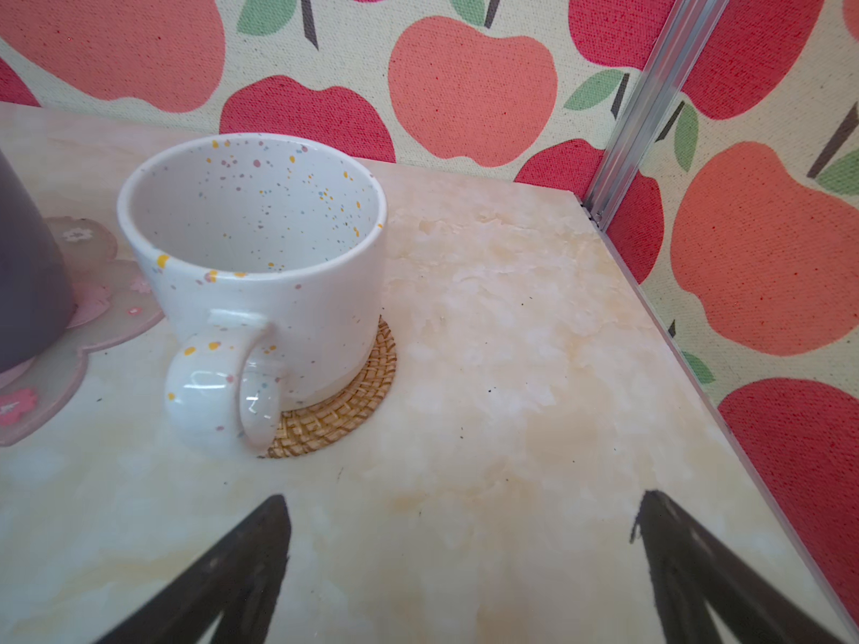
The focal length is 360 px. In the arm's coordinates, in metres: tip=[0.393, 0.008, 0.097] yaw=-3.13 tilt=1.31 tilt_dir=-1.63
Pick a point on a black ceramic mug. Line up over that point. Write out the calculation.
Black ceramic mug: pixel (31, 289)
Going straight down, the gripper lands at: (416, 597)
Offset right in the picture ≈ -0.192 m
Offset up in the picture ≈ 0.091 m
Picture right, in the arm's axes = (cos(yaw), sin(yaw)) = (cos(-3.13), sin(-3.13)) = (-1.000, -0.012)
Picture up, in the arm's axes = (-sin(yaw), cos(yaw)) = (0.012, -1.000)
Move = offset right * picture right + offset up * picture up = -0.192 * (-1.000, -0.012) + 0.091 * (0.012, -1.000) = (0.193, -0.089) m
New position = tip + move = (0.393, 0.008) + (0.193, -0.089) = (0.586, -0.081) m
Length of the move = sqrt(0.193^2 + (-0.089)^2) = 0.213 m
Lined up before moving (within 0.02 m)? 0.213 >= 0.02, so no
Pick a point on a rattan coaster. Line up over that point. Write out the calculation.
Rattan coaster: pixel (314, 425)
Going straight down, the gripper lands at: (416, 597)
Offset right in the picture ≈ -0.059 m
Offset up in the picture ≈ 0.062 m
Picture right, in the arm's axes = (cos(yaw), sin(yaw)) = (cos(-3.13), sin(-3.13)) = (-1.000, -0.012)
Picture up, in the arm's axes = (-sin(yaw), cos(yaw)) = (0.012, -1.000)
Move = offset right * picture right + offset up * picture up = -0.059 * (-1.000, -0.012) + 0.062 * (0.012, -1.000) = (0.060, -0.061) m
New position = tip + move = (0.393, 0.008) + (0.060, -0.061) = (0.453, -0.053) m
Length of the move = sqrt(0.060^2 + (-0.061)^2) = 0.086 m
Lined up before moving (within 0.02 m)? 0.086 >= 0.02, so no
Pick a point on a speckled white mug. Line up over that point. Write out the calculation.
Speckled white mug: pixel (253, 218)
Going straight down, the gripper lands at: (416, 597)
Offset right in the picture ≈ -0.107 m
Offset up in the picture ≈ 0.127 m
Picture right, in the arm's axes = (cos(yaw), sin(yaw)) = (cos(-3.13), sin(-3.13)) = (-1.000, -0.012)
Picture up, in the arm's axes = (-sin(yaw), cos(yaw)) = (0.012, -1.000)
Move = offset right * picture right + offset up * picture up = -0.107 * (-1.000, -0.012) + 0.127 * (0.012, -1.000) = (0.109, -0.126) m
New position = tip + move = (0.393, 0.008) + (0.109, -0.126) = (0.502, -0.118) m
Length of the move = sqrt(0.109^2 + (-0.126)^2) = 0.167 m
Lined up before moving (within 0.02 m)? 0.167 >= 0.02, so no
